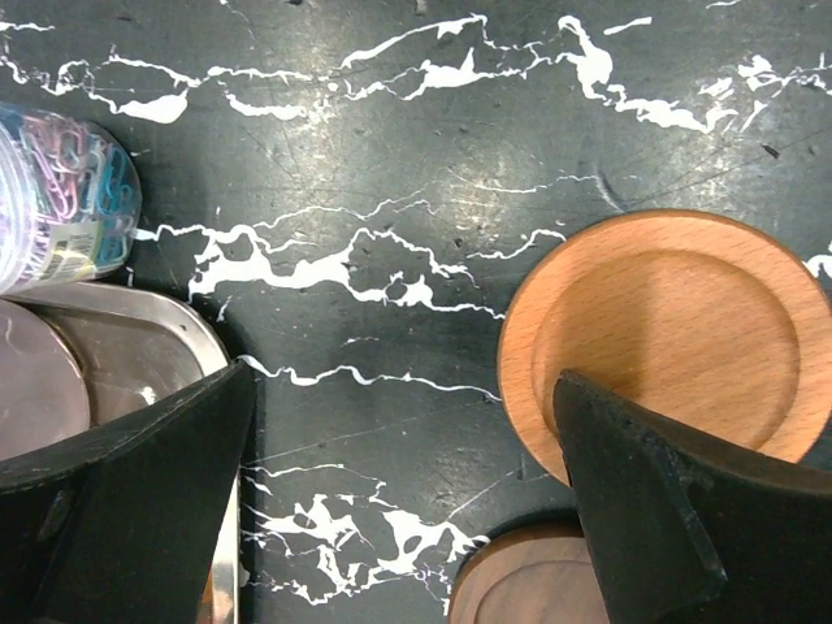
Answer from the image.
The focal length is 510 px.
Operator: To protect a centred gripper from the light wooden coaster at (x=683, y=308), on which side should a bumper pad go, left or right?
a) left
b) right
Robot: b) right
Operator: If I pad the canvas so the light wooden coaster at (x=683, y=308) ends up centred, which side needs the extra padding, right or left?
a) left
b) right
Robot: b) right
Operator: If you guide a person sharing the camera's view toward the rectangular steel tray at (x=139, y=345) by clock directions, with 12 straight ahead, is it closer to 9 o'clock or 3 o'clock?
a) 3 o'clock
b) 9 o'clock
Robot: b) 9 o'clock
